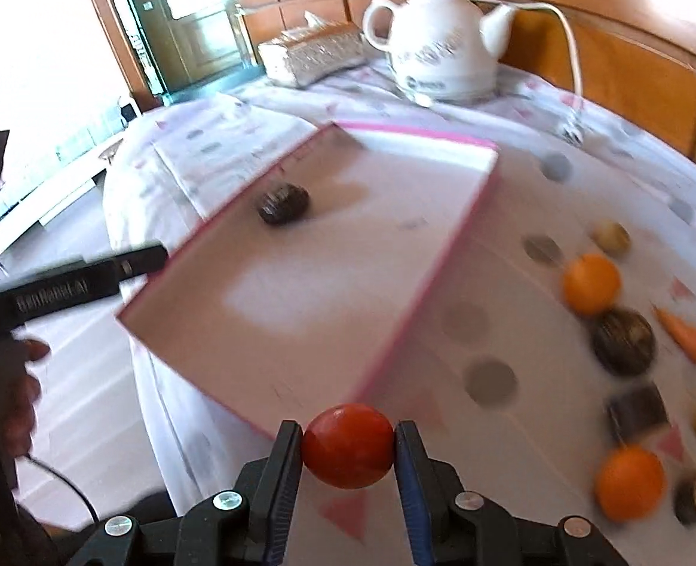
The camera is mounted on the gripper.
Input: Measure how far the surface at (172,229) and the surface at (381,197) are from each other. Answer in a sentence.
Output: It comes to 0.212 meters.
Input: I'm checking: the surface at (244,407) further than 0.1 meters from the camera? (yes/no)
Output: Yes
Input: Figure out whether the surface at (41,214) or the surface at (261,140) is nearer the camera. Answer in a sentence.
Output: Pretty sure it's the surface at (261,140).
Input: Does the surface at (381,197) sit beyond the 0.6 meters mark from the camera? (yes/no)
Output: No
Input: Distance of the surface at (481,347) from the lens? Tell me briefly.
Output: About 0.203 meters from the camera.
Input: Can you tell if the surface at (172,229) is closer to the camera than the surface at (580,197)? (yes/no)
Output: No
